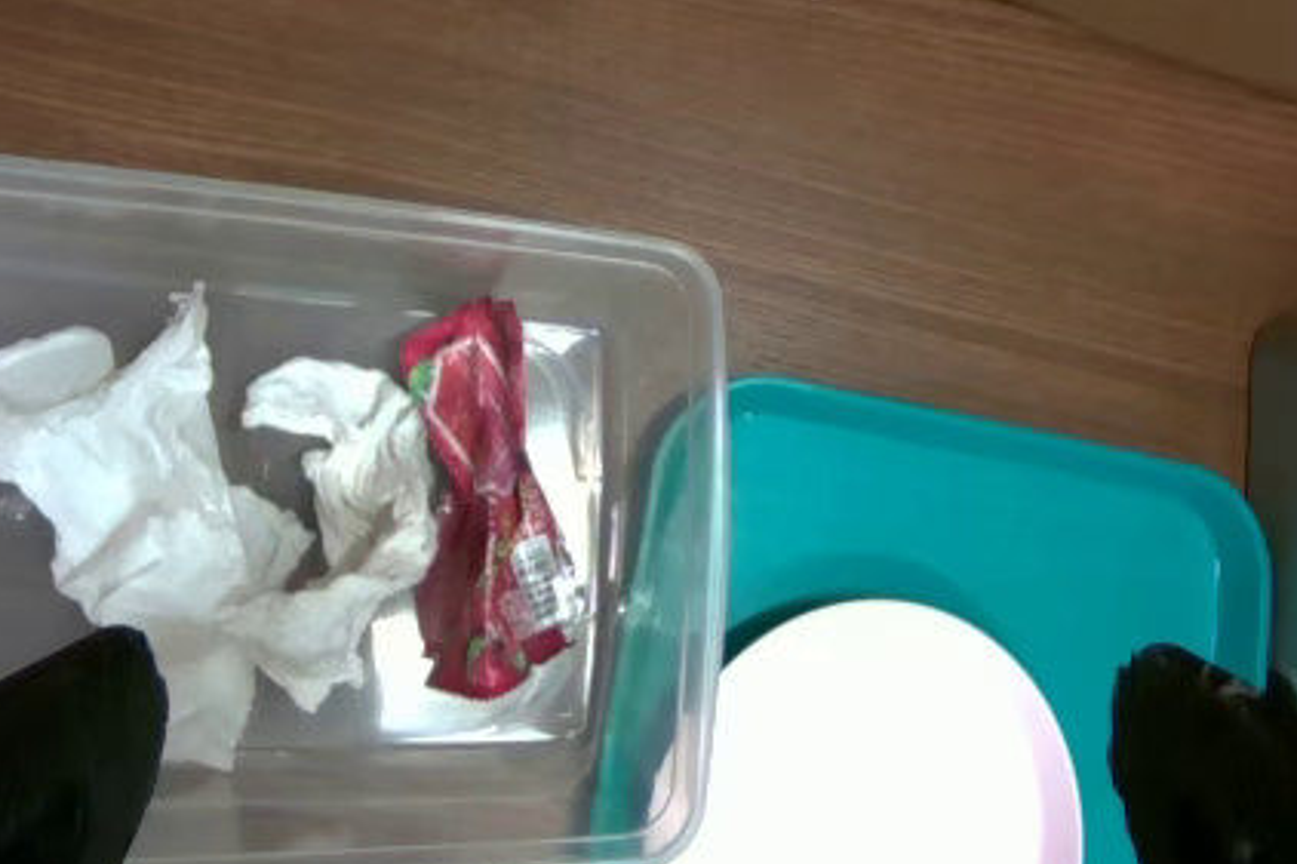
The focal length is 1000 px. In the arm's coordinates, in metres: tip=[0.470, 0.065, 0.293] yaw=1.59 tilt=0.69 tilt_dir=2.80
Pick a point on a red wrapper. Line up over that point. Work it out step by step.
Red wrapper: at (493, 601)
Where the gripper would land: (426, 557)
Error right in the image ≈ 0.024 m
Error up in the image ≈ -0.014 m
Image right, in the arm's axes = (cos(yaw), sin(yaw)) = (cos(1.59), sin(1.59)) = (-0.019, 1.000)
Image up, in the arm's axes = (-sin(yaw), cos(yaw)) = (-1.000, -0.019)
Move = error right × image right + error up × image up = 0.024 × (-0.019, 1.000) + (-0.014) × (-1.000, -0.019) = (0.014, 0.024) m
New position = tip + move = (0.470, 0.065) + (0.014, 0.024) = (0.484, 0.089) m
Distance to move = √(0.014² + 0.024²) = 0.028 m
Lined up before moving (within 0.02 m)? 0.028 ≥ 0.02, so no
